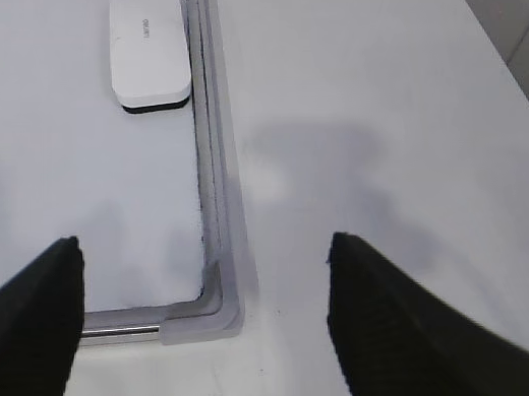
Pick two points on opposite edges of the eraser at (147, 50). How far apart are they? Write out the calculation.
Physical size: about 6.2 cm
Edges: (109, 54), (187, 47)
Size in pixels = sqrt((187 - 109)^2 + (54 - 47)^2) = 78 px
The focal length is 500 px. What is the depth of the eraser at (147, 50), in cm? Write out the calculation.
Distance from the camera = focal length * physical size / size in pixels = 500 * 6.2 / 78 = 39.7 cm
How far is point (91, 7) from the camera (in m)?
0.49
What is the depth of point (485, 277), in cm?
32.2
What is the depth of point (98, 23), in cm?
47.2
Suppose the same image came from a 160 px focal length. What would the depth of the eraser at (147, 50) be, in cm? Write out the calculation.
Distance from the camera = focal length * physical size / size in pixels = 160 * 6.2 / 78 = 12.7 cm
